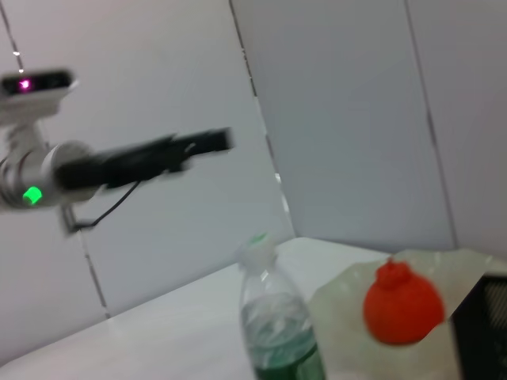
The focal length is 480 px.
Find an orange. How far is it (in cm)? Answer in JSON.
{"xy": [402, 305], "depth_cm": 49.0}
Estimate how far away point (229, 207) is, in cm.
95.3
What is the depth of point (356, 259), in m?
0.788
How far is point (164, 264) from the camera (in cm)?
90.1
